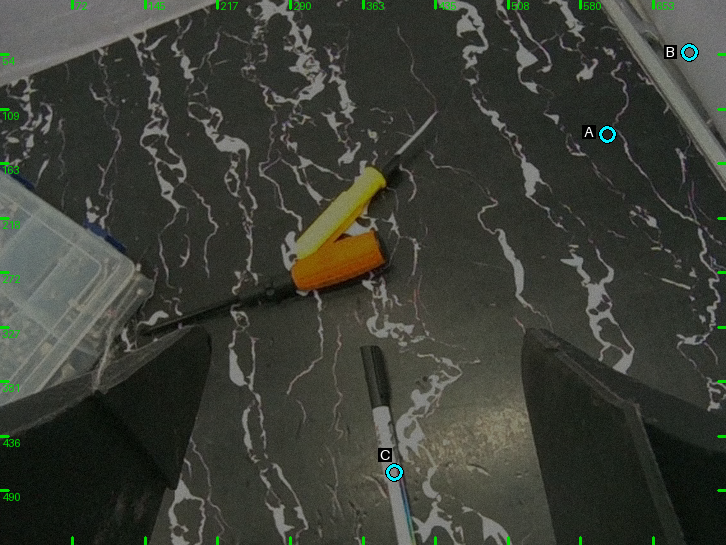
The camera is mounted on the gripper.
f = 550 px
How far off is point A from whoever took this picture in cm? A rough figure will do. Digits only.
38
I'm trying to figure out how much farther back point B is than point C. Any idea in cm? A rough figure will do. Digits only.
8
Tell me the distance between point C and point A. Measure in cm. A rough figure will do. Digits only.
27
